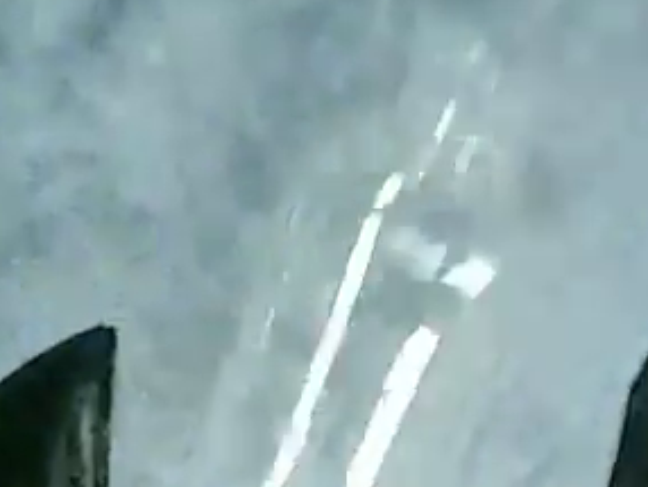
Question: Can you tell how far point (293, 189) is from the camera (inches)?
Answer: Point (293, 189) sits 7.1 inches from the camera.

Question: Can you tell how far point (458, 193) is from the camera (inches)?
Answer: Point (458, 193) sits 7.1 inches from the camera.

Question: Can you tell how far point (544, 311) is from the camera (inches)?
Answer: Point (544, 311) sits 7.6 inches from the camera.

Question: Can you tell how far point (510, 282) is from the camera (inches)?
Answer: Point (510, 282) sits 7.5 inches from the camera.

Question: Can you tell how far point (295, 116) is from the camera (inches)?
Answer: Point (295, 116) sits 6.7 inches from the camera.

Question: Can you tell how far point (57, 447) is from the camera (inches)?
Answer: Point (57, 447) sits 4.1 inches from the camera.

